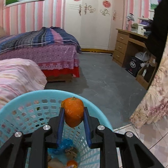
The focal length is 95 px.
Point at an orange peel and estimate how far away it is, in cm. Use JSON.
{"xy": [73, 113], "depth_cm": 10.5}
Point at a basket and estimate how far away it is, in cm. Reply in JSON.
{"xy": [14, 119], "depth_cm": 20.0}
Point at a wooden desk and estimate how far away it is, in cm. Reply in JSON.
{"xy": [126, 45], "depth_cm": 144.1}
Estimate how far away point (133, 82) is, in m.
1.256
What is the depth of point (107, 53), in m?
2.389
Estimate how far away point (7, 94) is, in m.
0.243
